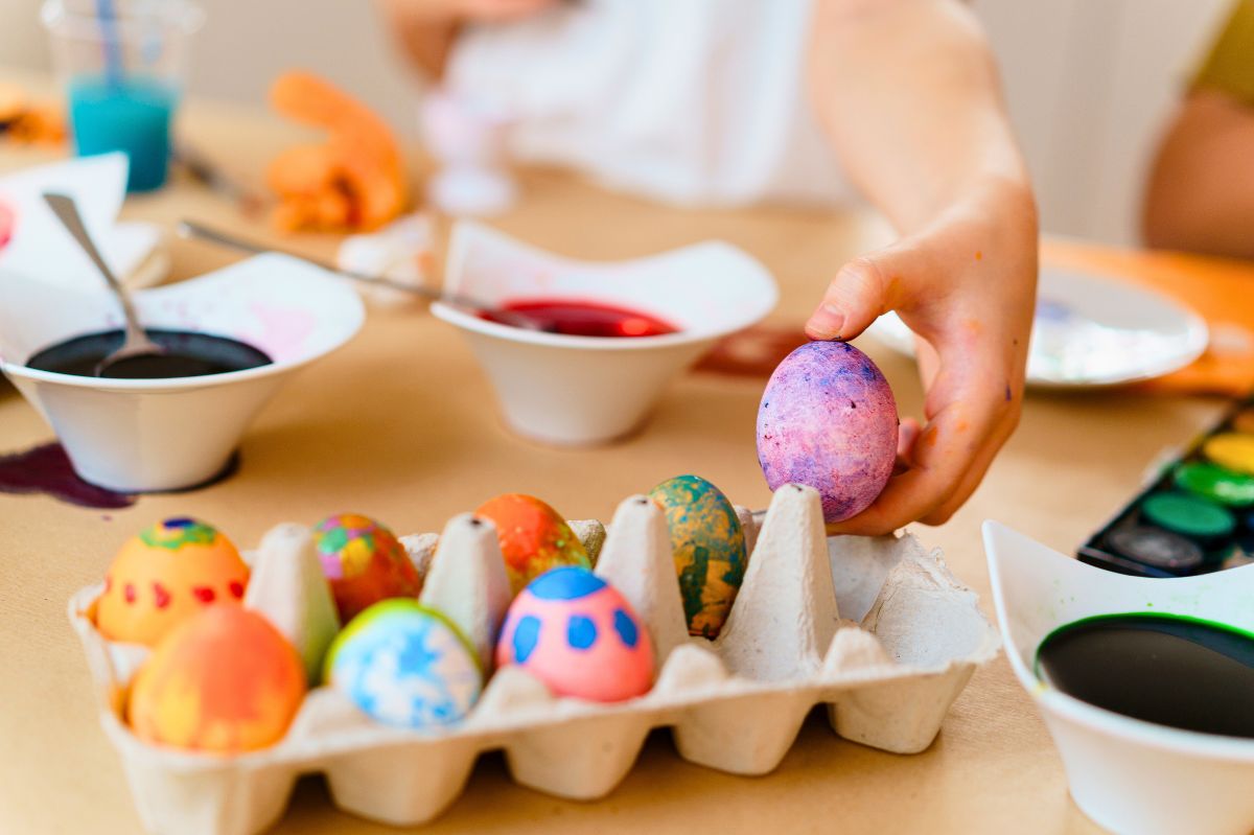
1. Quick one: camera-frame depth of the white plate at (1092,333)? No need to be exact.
35 inches
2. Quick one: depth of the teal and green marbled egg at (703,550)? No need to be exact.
23 inches
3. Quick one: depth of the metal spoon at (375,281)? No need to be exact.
31 inches
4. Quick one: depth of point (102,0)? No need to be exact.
40 inches
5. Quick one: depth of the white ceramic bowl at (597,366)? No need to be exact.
28 inches
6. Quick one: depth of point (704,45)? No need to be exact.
47 inches
